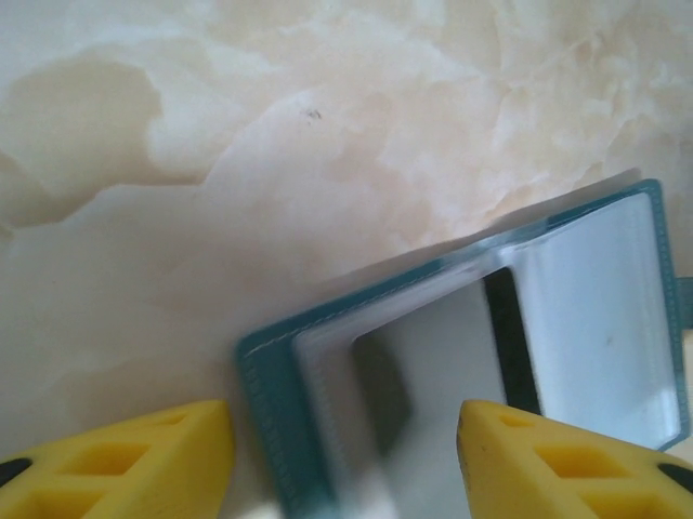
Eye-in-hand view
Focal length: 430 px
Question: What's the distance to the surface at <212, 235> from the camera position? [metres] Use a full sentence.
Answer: The surface at <212, 235> has a depth from the camera of 0.090 metres.

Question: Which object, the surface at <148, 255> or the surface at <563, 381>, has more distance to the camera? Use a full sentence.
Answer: Ranking the surface at <148, 255> and the surface at <563, 381> by depth, the farther comes out as the surface at <563, 381>.

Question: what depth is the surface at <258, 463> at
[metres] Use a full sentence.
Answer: From where the picture was taken, the surface at <258, 463> is about 0.097 metres away.

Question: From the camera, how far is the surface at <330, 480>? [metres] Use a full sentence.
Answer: Along the camera's viewing axis, the surface at <330, 480> is 0.102 metres out.

